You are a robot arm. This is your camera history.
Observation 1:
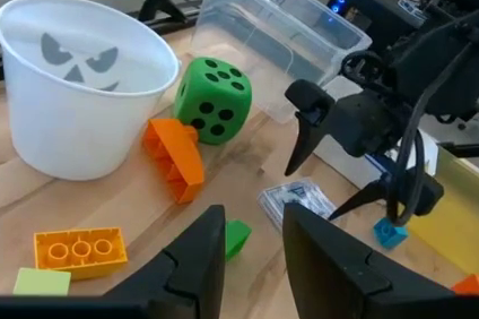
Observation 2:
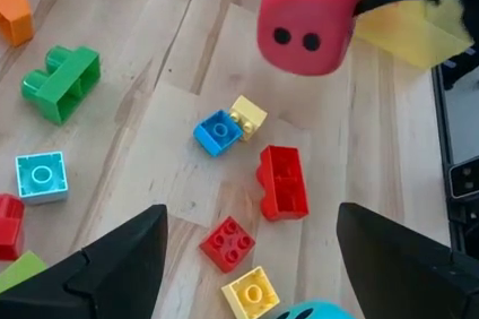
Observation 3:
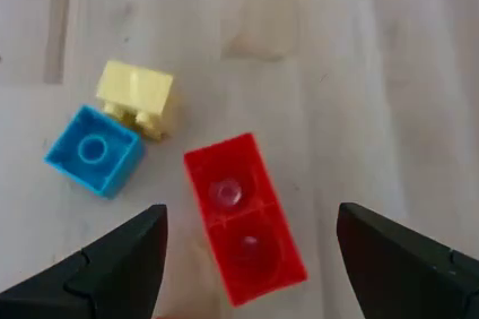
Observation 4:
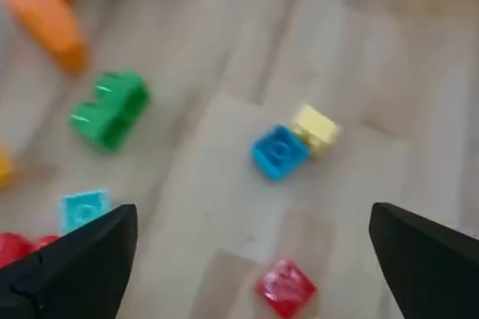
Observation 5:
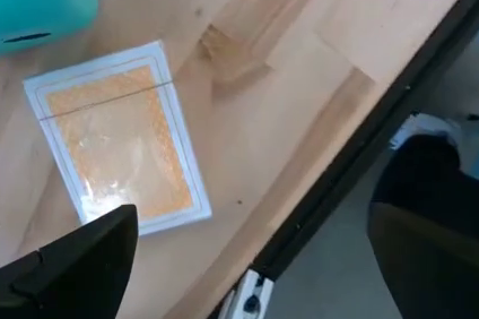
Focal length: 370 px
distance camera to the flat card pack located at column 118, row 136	0.17 m.
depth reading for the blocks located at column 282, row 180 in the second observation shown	0.32 m.
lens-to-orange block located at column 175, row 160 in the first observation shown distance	0.37 m.
